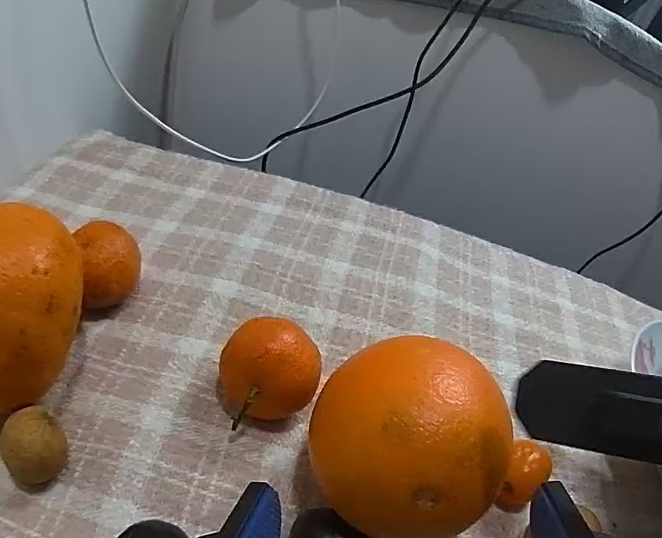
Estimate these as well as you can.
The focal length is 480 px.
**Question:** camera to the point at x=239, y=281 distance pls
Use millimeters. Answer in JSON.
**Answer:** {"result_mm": 229}

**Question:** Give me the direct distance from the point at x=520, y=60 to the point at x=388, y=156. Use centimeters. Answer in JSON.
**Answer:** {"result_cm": 16.0}

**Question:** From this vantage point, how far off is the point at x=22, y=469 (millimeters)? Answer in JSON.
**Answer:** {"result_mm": 121}

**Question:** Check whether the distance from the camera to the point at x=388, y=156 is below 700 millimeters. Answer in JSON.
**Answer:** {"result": true}

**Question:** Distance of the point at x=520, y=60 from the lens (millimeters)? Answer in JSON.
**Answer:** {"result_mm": 384}

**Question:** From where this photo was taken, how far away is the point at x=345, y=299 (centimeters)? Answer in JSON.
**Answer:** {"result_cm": 23.5}

